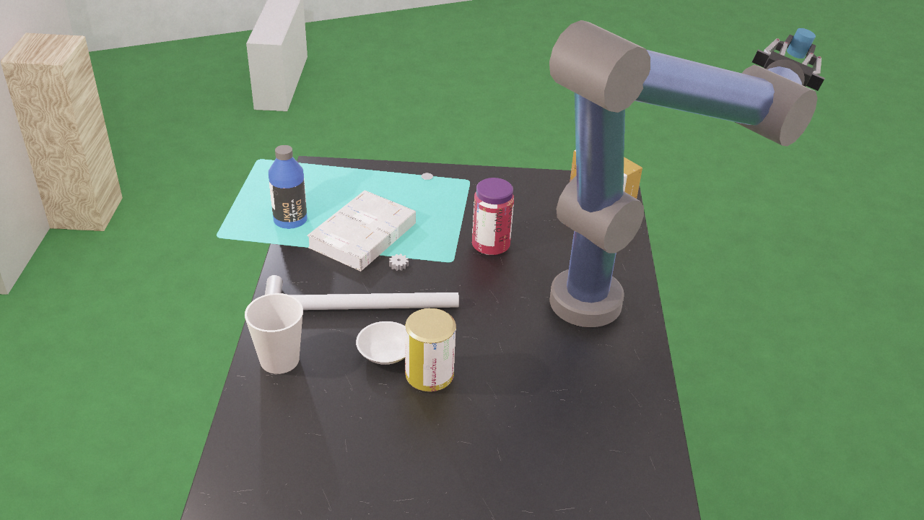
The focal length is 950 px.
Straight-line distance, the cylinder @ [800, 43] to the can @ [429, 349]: 0.85 m.
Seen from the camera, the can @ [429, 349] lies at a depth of 1.37 m.
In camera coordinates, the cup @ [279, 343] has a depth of 1.40 m.
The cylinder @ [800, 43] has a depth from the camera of 1.64 m.
